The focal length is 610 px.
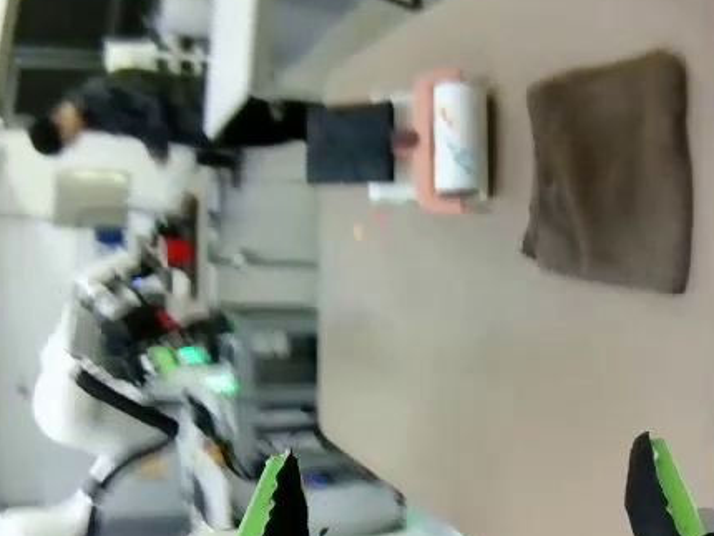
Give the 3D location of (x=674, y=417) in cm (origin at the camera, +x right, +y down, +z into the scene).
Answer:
(21.6, 10.0, 36.4)

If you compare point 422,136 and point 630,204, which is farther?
point 422,136

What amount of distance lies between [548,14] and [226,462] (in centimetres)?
215.5

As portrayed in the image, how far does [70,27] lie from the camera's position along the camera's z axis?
513.0cm

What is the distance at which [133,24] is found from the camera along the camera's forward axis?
5357 mm

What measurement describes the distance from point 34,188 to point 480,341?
5.91 meters

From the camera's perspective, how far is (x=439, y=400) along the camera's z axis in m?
0.65

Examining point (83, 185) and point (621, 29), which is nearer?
point (621, 29)

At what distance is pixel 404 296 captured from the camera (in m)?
0.73

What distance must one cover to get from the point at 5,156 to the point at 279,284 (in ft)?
11.71

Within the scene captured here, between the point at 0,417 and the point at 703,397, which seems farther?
the point at 0,417

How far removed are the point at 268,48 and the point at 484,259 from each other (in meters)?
1.24

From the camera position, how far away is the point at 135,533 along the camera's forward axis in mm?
4859

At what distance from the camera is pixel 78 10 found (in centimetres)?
512.1

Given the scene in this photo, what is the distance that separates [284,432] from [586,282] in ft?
6.70

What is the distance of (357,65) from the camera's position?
2.820ft

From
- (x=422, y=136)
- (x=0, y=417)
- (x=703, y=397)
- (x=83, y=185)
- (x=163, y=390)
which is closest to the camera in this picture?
(x=703, y=397)

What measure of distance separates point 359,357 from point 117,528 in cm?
520.9

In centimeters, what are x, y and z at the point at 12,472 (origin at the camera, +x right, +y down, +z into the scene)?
(-322.5, 189.8, 481.6)

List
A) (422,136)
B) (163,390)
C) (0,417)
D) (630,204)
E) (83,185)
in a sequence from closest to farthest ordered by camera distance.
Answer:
1. (630,204)
2. (422,136)
3. (163,390)
4. (0,417)
5. (83,185)

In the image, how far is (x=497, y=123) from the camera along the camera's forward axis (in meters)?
0.56

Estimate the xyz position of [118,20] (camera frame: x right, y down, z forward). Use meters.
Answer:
(-2.320, -2.443, 5.299)

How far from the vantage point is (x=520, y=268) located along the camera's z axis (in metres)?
0.53
